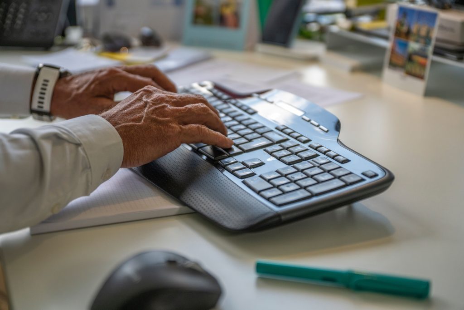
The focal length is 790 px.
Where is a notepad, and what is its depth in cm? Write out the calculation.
Location: (114, 205)
Endpoints: (31, 227), (181, 202)
Apparent size = sqrt((181 - 31)^2 + (227 - 202)^2) = 152 px
Actual size ≈ 15.2 cm
Depth = focal length * actual size / apparent size = 790 * 15.2 / 152 = 79.0 cm
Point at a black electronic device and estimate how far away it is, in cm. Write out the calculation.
Location: (268, 163)
Endpoints: (134, 169), (392, 174)
Apparent size = sqrt((392 - 134)^2 + (174 - 169)^2) = 258 px
Actual size ≈ 26.6 cm
Depth = focal length * actual size / apparent size = 790 * 26.6 / 258 = 81.4 cm
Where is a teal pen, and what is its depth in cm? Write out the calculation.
Location: (346, 278)
Endpoints: (256, 267), (428, 289)
Apparent size = sqrt((428 - 256)^2 + (289 - 267)^2) = 173 px
Actual size ≈ 15.0 cm
Depth = focal length * actual size / apparent size = 790 * 15.0 / 173 = 68.5 cm
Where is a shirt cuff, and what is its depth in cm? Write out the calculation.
Location: (98, 145)
Endpoints: (83, 116), (113, 175)
Apparent size = sqrt((113 - 83)^2 + (175 - 116)^2) = 66 px
Actual size ≈ 6.6 cm
Depth = focal length * actual size / apparent size = 790 * 6.6 / 66 = 79.0 cm
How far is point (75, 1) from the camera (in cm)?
152.2
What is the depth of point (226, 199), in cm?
76.9
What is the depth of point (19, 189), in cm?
73.9
